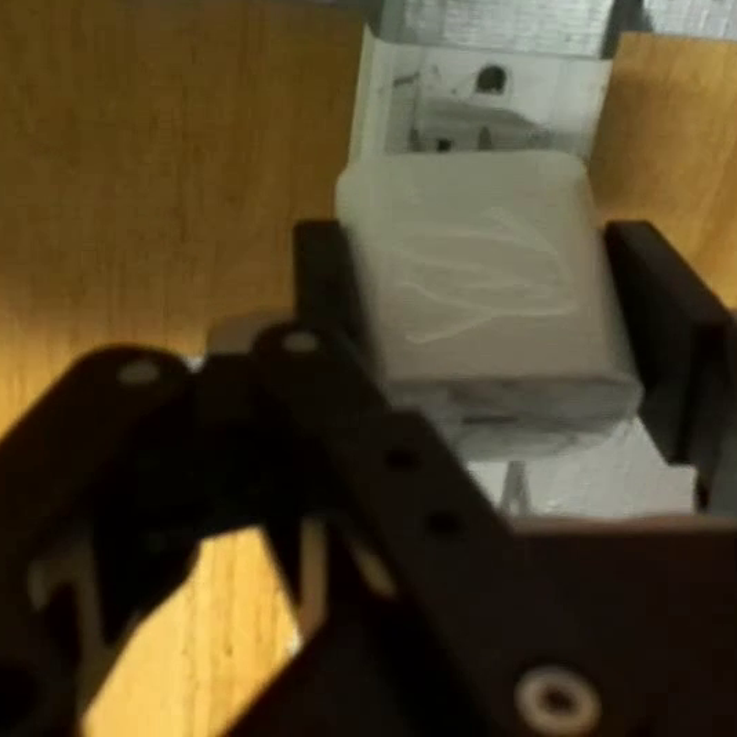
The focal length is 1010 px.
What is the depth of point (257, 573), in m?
0.266
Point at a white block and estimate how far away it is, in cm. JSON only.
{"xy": [471, 224], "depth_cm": 16.2}
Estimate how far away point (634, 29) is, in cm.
20.5
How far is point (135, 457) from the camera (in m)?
0.106
